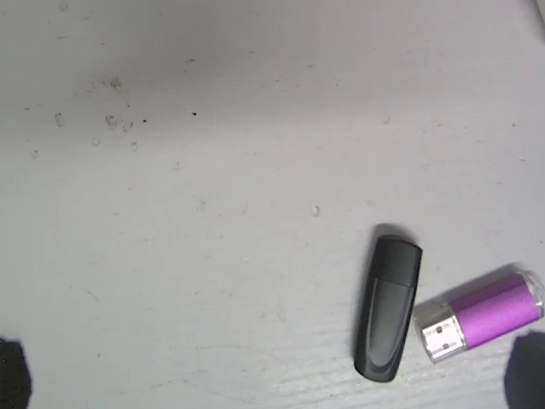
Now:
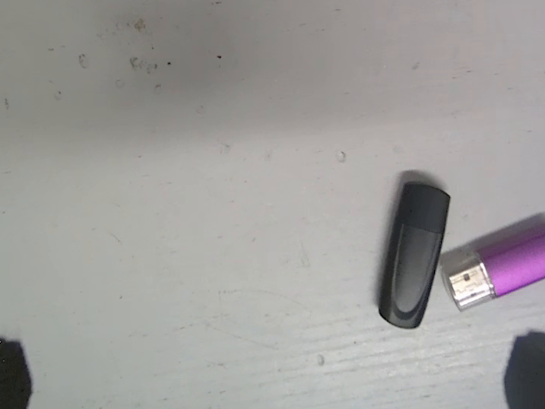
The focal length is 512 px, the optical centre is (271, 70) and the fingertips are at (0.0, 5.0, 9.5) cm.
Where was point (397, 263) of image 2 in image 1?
[371, 317]
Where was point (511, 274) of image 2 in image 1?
[482, 325]
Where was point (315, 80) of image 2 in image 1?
[289, 134]
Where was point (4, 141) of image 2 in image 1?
out of view
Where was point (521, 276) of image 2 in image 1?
[493, 327]
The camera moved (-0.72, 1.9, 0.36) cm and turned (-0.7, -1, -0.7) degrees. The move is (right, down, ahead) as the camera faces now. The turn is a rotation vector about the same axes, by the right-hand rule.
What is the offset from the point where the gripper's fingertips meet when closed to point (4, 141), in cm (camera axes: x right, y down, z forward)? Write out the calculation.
Same point in image 1: out of view, so can't triangulate
Depth by eye: about 21.3 cm
Right of the camera: about -11.1 cm
Down from the camera: about 2.7 cm
From the fingertips = (right, down, depth) - fingertips = (-11.1, 2.7, 21.3) - (0.0, 5.0, 9.5) = (-11.1, -2.3, 11.8) cm
Between the fingers? no
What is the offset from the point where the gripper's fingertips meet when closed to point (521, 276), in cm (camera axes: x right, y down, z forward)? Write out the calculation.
Same point in image 1: (493, 327)
Lens distortion: small, but non-square pixels can throw off triangulation
Depth by eye: about 19.8 cm
Right of the camera: about 9.7 cm
Down from the camera: about 7.5 cm
From the fingertips = (right, down, depth) - fingertips = (9.7, 7.5, 19.8) - (0.0, 5.0, 9.5) = (9.7, 2.5, 10.3) cm
Between the fingers? no
